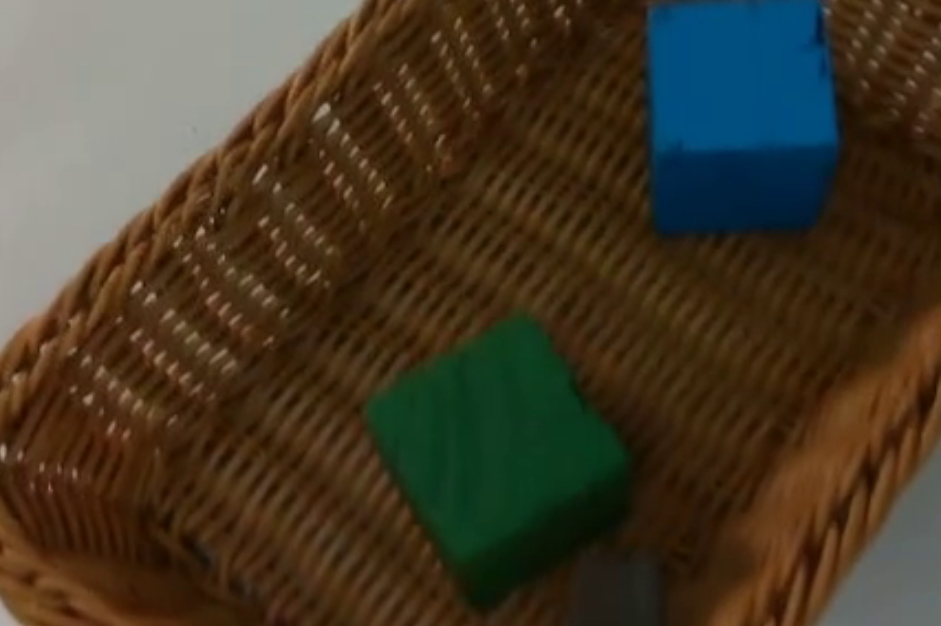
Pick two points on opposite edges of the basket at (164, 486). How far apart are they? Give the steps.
Actual span ≈ 19.4 cm
Edges: (247, 117), (862, 545)
Apparent span = √((862 − 247)² + (545 − 117)²) = 749 px
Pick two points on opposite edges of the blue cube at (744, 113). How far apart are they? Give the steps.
Actual span ≈ 4.9 cm
Edges: (652, 119), (834, 109)
Apparent span = √((834 − 652)² + (119 − 109)²) = 182 px
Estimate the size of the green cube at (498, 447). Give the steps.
Actual span ≈ 6.1 cm
Edges: (441, 356), (565, 554)
Apparent span = √((565 − 441)² + (554 − 356)²) = 234 px
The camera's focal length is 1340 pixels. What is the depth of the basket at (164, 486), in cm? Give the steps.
Depth = focal length × actual span / apparent span = 1340 × 19.4 / 749 = 34.7 cm
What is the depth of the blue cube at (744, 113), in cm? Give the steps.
Depth = focal length × actual span / apparent span = 1340 × 4.9 / 182 = 36.1 cm
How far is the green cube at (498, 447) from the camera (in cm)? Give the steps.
Depth = focal length × actual span / apparent span = 1340 × 6.1 / 234 = 34.9 cm
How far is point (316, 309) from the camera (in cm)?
39.7
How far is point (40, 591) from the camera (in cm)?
30.8
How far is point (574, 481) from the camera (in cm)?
31.8
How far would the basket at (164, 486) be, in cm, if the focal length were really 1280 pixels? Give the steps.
Depth = focal length × actual span / apparent span = 1280 × 19.4 / 749 = 33.2 cm
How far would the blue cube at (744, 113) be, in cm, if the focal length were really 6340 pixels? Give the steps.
Depth = focal length × actual span / apparent span = 6340 × 4.9 / 182 = 170.7 cm
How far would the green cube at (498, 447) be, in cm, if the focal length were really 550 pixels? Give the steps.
Depth = focal length × actual span / apparent span = 550 × 6.1 / 234 = 14.3 cm
